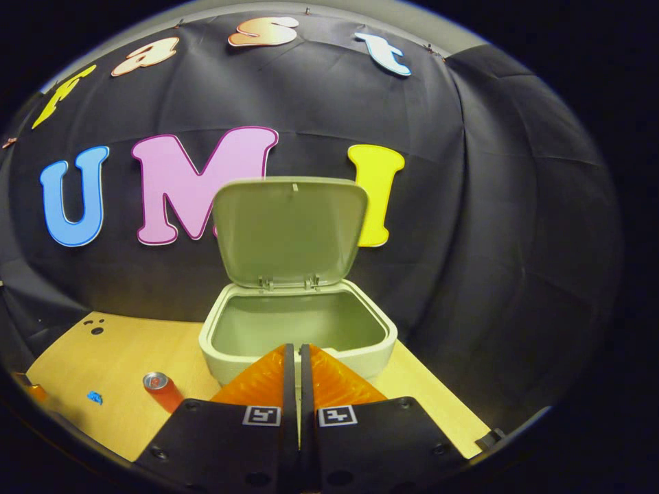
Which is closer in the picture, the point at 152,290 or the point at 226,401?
the point at 226,401

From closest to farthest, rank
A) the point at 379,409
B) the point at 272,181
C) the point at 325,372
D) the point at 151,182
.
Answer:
the point at 379,409
the point at 325,372
the point at 272,181
the point at 151,182

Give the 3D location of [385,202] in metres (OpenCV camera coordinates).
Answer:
(0.149, -0.131, 0.559)

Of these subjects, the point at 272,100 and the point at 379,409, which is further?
the point at 272,100

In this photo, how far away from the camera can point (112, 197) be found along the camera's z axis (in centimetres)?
33.9

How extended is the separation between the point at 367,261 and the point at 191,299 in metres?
0.52

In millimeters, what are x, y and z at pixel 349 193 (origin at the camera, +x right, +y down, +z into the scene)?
(23, -66, 237)

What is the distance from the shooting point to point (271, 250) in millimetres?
263

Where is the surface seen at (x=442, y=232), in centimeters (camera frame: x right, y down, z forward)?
(36.7, -5.3, 64.7)

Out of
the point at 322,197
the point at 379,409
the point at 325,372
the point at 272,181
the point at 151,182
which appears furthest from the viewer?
the point at 151,182

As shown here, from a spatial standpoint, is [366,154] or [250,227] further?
[366,154]

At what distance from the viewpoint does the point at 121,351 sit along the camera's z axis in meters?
0.34

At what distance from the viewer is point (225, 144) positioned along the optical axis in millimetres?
399

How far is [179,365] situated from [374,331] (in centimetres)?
50.1

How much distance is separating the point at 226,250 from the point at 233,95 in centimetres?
43.0

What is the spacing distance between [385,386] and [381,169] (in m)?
0.57

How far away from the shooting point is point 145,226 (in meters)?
0.40

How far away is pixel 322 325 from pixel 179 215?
0.42 meters

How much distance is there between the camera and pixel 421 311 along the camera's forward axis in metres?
0.76

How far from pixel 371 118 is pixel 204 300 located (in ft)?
2.37

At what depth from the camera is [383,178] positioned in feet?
1.75

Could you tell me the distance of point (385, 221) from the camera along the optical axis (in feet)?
1.91

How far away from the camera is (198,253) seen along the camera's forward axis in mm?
477
